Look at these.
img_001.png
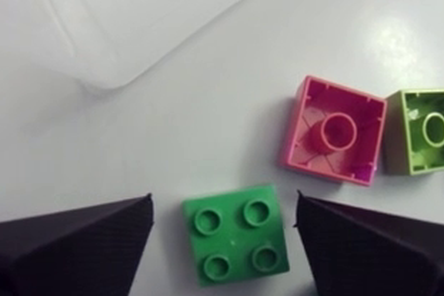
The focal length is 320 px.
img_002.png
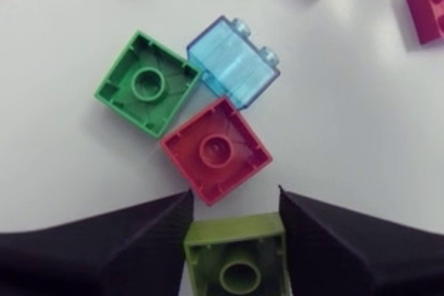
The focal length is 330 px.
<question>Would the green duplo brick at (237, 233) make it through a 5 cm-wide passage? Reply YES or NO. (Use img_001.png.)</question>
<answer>YES</answer>
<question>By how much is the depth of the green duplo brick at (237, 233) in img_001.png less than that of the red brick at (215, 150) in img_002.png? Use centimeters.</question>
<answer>2.4 cm</answer>
